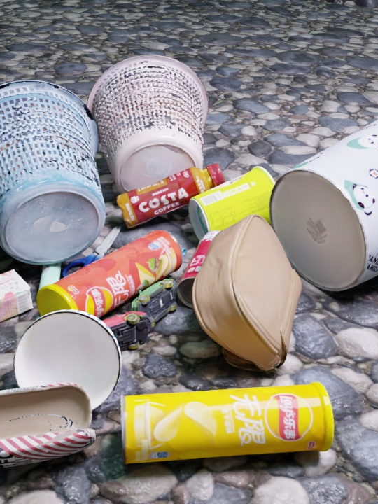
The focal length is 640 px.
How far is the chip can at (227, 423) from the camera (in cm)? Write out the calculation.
Edge pixels: (121, 430), (333, 416)
Real size parallel to the image plane ≈ 22.0 cm
Size in the image = √((333 - 121)² + (430 - 416)²) = 212 px
Depth = focal length × real size / size in the image = 640 × 22.0 / 212 = 66.4 cm
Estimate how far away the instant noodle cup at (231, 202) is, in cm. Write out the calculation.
Edge pixels: (188, 209), (273, 187)
Real size parallel to the image plane ≈ 13.8 cm
Size in the image = √((273 - 188)² + (209 - 187)²) = 88 px
Depth = focal length × real size / size in the image = 640 × 13.8 / 88 = 100.4 cm
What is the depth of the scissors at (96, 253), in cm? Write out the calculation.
Edge pixels: (61, 276), (120, 230)
Real size parallel to the image plane ≈ 11.4 cm
Size in the image = √((120 - 61)² + (276 - 230)²) = 75 px
Depth = focal length × real size / size in the image = 640 × 11.4 / 75 = 97.3 cm
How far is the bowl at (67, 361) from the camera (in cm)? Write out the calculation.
Edge pixels: (13, 360), (120, 359)
Real size parallel to the image plane ≈ 12.0 cm
Size in the image = √((120 - 13)² + (360 - 359)²) = 107 px
Depth = focal length × real size / size in the image = 640 × 12.0 / 107 = 71.8 cm
